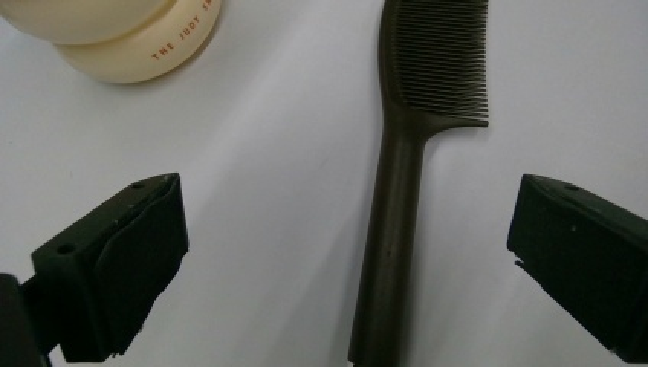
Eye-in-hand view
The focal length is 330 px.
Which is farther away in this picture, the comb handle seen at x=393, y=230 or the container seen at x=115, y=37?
The container.
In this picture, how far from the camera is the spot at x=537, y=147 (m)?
0.144 metres.
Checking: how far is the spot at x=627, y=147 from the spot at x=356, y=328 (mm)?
135 millimetres.
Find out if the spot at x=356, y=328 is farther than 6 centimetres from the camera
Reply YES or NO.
YES.
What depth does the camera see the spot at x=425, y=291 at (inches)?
5.3 inches.
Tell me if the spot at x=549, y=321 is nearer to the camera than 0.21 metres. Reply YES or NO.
YES.
